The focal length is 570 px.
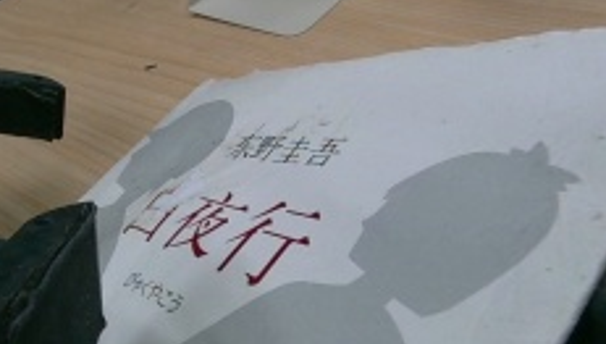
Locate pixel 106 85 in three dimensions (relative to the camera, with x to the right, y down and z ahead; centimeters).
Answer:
(-10.6, -4.7, 30.0)

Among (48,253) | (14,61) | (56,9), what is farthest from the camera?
(56,9)

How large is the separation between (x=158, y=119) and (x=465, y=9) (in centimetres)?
14.2

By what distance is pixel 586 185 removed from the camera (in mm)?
82

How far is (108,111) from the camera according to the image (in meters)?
0.281

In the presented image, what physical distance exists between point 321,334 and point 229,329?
1.7 cm

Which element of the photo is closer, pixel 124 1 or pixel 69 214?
pixel 69 214

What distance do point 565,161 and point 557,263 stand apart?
1.9 cm

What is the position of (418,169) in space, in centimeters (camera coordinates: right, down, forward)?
(1.9, 0.0, 10.1)

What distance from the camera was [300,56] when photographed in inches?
10.41

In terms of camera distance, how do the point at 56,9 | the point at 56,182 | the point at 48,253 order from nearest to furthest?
1. the point at 48,253
2. the point at 56,182
3. the point at 56,9

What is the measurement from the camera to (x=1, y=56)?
0.370 metres

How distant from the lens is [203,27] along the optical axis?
0.312m

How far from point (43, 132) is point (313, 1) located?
150mm

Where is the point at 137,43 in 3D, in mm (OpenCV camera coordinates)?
(-95, -74, 323)

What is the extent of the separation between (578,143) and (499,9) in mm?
173

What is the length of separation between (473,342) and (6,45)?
1.308ft

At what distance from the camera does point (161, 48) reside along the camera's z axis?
0.309 m

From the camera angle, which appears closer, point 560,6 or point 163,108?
point 560,6

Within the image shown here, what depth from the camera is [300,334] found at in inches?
3.28

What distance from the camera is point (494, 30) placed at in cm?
23.7

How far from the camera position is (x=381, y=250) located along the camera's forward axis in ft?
0.294
